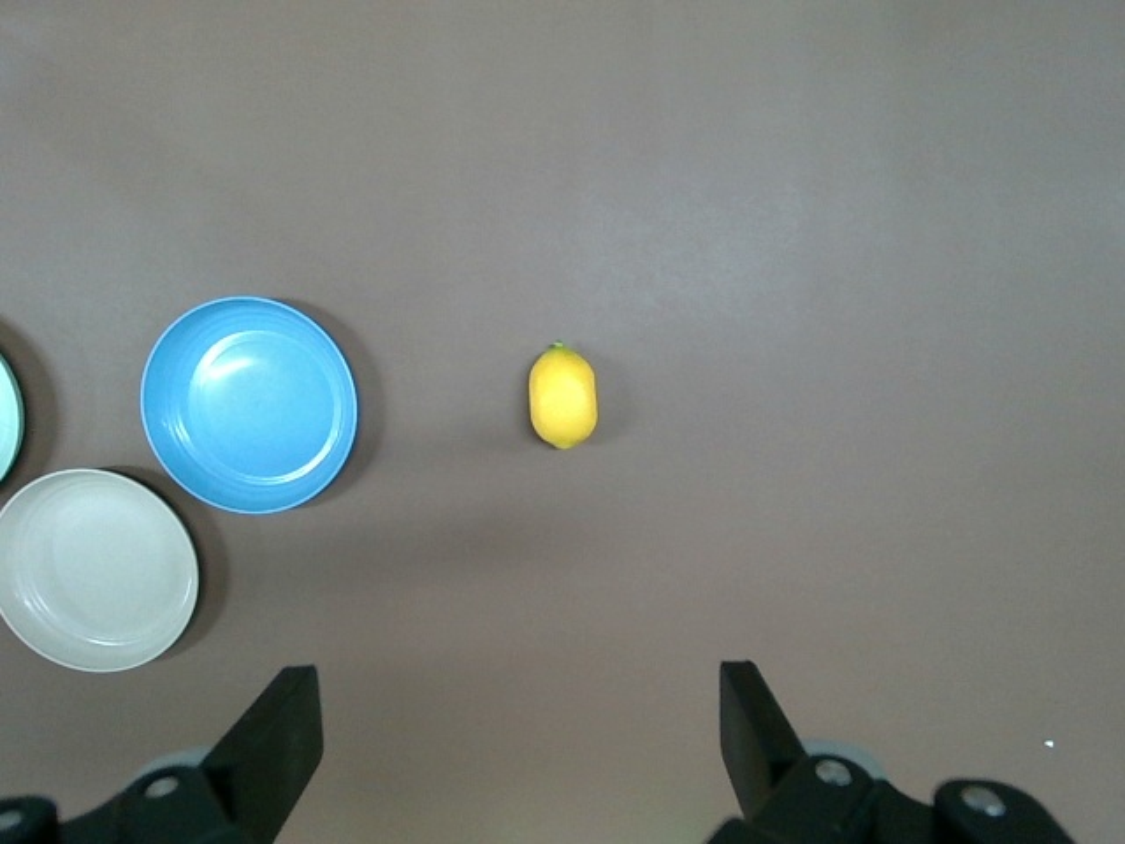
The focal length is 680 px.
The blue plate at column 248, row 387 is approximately 19 cm in width.
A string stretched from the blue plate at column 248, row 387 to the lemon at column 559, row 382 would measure 29 cm.
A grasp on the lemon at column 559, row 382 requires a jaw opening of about 6 cm.
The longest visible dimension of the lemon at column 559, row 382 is 9 cm.
